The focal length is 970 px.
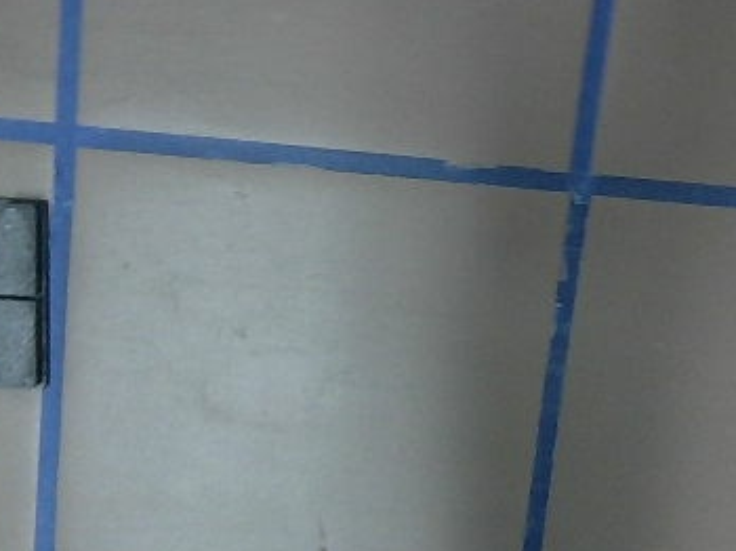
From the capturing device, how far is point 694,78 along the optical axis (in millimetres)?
473

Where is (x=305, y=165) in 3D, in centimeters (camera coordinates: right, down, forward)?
(-3.0, -5.4, 47.9)

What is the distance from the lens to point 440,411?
0.485 m

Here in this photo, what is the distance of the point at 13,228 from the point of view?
1.576 feet

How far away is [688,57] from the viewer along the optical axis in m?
0.473

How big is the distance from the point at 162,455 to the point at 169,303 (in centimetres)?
7.6

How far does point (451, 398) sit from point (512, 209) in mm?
99

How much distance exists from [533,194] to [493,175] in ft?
0.073

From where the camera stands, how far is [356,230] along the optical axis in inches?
19.02

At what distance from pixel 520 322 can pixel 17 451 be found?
0.259m

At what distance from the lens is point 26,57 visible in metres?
0.486

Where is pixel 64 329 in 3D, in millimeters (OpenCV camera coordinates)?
(-150, 27, 489)

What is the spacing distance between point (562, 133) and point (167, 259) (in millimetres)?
205

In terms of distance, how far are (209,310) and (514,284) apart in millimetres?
152

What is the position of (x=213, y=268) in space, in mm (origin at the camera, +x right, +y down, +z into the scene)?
(-76, -4, 487)

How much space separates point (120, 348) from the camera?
0.491 m

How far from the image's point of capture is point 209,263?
0.487 metres

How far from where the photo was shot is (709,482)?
0.481 meters
